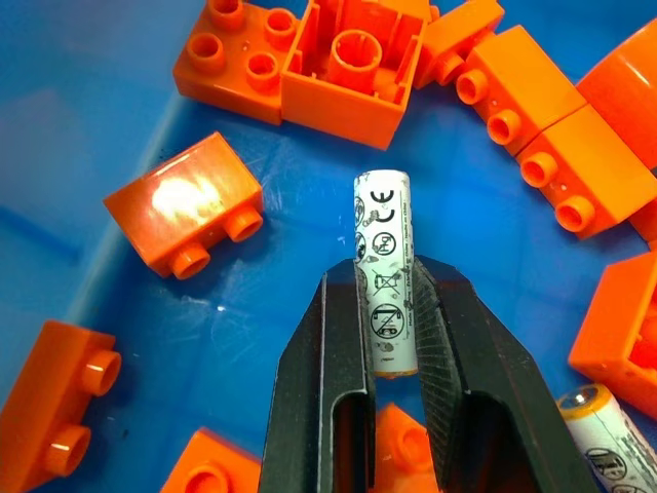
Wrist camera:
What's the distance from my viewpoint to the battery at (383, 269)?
96 millimetres
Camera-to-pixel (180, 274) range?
94 millimetres
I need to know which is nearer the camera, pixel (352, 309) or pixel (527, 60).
Pixel (352, 309)
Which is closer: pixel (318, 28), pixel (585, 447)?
Pixel (585, 447)
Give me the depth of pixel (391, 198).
100 millimetres
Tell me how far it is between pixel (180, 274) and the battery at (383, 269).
47 millimetres
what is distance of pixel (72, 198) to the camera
104 millimetres
